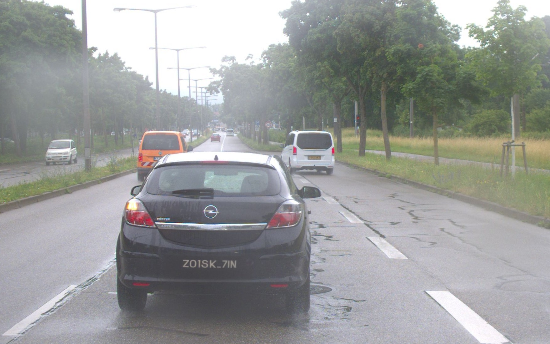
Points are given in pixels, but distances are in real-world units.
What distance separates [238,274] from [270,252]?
32 centimetres

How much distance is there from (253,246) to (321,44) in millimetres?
56058

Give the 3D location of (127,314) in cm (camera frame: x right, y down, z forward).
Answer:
(-115, 110, 834)

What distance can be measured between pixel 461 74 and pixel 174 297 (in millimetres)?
33643

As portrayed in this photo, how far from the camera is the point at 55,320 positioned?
9.07 meters

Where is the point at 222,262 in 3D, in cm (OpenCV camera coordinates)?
(-40, 69, 828)

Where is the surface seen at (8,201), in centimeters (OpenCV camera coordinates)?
(-558, 62, 2246)

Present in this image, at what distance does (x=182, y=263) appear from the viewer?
27.2 ft

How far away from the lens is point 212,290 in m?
8.28

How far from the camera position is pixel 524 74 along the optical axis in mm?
28888

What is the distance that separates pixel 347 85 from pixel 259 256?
6516cm

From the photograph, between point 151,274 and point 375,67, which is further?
point 375,67

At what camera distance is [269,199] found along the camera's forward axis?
8.42m

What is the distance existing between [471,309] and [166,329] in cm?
307

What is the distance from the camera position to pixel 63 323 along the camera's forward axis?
904cm

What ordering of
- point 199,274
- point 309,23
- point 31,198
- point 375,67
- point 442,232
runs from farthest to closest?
point 309,23, point 375,67, point 31,198, point 442,232, point 199,274

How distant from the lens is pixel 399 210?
2322 centimetres

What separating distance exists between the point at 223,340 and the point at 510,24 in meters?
21.9

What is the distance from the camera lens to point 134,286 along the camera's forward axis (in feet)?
27.4

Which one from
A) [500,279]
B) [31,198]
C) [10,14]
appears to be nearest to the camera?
[500,279]

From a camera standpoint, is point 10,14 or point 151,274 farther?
point 10,14

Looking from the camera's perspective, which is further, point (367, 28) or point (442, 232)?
point (367, 28)

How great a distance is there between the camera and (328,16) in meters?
63.3
